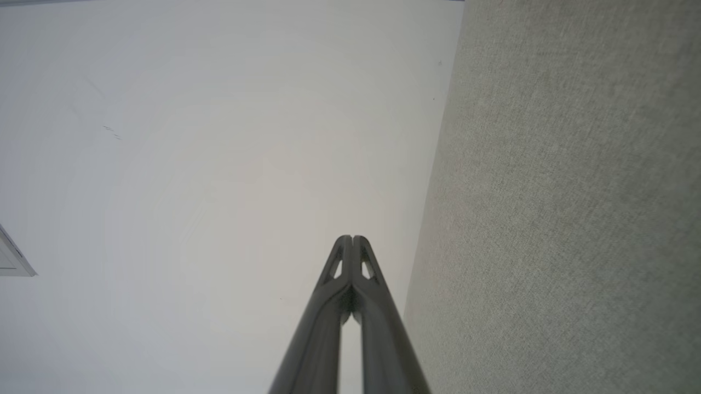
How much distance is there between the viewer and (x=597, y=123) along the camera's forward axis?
128 mm

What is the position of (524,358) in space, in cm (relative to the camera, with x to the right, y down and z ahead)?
(12.1, 11.2, 18.1)

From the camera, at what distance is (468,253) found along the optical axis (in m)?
0.264

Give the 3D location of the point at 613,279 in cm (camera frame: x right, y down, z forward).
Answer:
(12.4, 3.9, 12.2)

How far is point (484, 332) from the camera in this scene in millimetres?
231

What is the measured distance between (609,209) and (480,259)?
0.127 metres

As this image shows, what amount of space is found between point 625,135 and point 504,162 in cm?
9.1

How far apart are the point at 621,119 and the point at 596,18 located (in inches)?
2.13

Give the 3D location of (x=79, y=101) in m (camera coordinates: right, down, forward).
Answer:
(-0.450, -0.159, 0.426)

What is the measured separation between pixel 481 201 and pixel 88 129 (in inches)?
24.09

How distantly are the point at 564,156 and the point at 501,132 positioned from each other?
68mm

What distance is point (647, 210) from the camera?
10.7 centimetres

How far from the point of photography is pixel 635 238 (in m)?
0.112

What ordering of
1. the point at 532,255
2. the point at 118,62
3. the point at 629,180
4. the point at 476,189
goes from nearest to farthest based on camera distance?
1. the point at 629,180
2. the point at 532,255
3. the point at 476,189
4. the point at 118,62

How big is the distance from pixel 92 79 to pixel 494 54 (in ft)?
1.889

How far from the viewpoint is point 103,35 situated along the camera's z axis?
1.294ft

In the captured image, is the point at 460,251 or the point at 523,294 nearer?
the point at 523,294

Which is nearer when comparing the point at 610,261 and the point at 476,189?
the point at 610,261

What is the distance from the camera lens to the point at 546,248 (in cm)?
16.1

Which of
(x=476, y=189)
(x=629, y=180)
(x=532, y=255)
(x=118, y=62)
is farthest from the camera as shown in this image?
(x=118, y=62)

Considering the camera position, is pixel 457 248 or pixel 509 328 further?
pixel 457 248

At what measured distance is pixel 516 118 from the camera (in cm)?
19.1

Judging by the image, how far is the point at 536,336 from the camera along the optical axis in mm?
171
